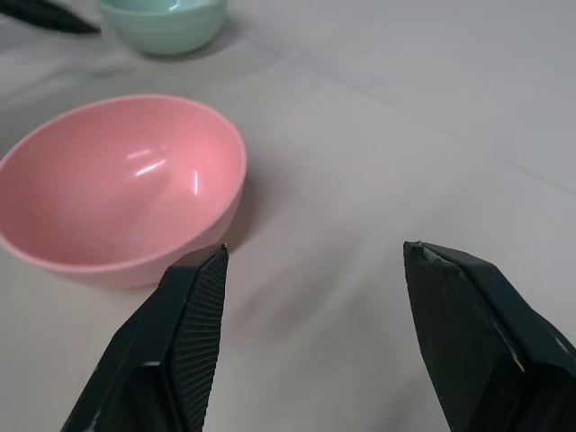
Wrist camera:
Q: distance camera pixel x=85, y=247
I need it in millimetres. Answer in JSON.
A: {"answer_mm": 210}
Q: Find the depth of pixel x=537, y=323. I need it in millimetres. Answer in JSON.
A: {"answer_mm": 60}
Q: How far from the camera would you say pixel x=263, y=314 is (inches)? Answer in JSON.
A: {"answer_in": 7.7}
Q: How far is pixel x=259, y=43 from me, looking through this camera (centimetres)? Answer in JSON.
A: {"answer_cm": 38.6}
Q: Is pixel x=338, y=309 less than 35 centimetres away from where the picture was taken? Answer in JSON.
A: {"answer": true}
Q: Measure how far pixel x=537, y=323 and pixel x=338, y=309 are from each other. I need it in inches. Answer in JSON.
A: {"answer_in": 5.6}
